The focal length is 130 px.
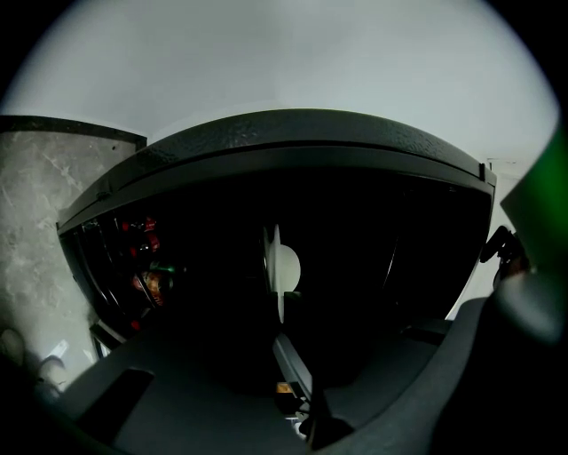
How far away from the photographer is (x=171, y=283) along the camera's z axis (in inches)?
10.58

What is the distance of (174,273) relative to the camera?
292 mm
